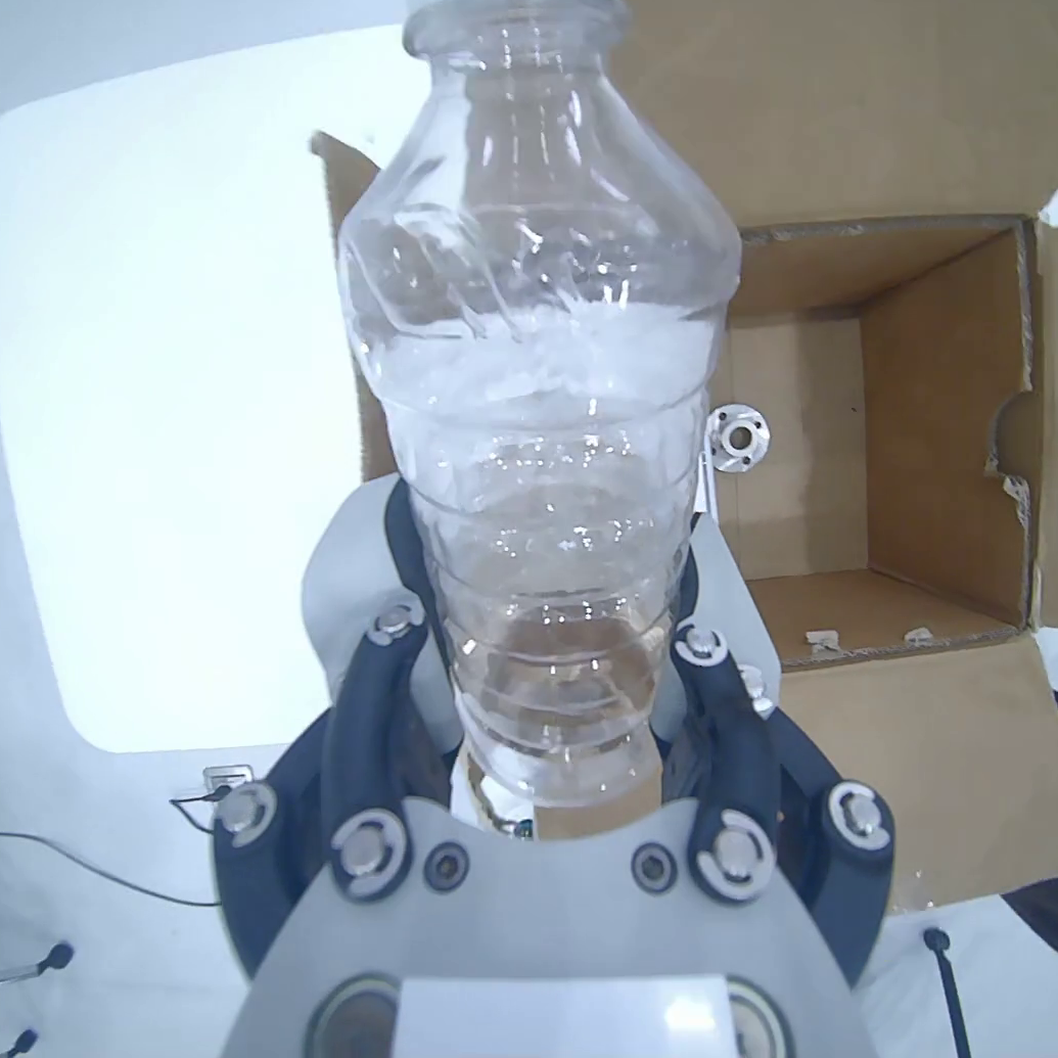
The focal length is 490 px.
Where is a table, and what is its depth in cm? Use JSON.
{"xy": [174, 386], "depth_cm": 40.0}
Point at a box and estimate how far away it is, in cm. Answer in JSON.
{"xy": [941, 409], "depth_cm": 31.6}
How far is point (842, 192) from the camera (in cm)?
23.1
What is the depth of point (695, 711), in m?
0.083
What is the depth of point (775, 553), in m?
0.420
